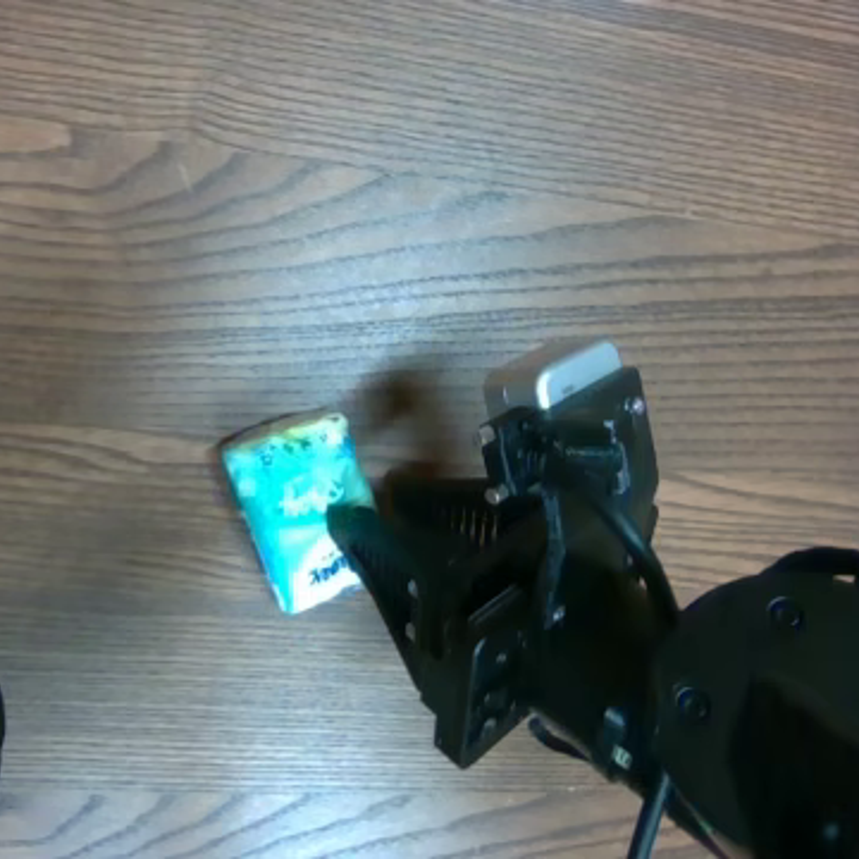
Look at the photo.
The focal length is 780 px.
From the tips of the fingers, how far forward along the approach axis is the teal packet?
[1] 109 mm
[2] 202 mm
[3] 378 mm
2
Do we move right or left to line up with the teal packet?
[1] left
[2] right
1
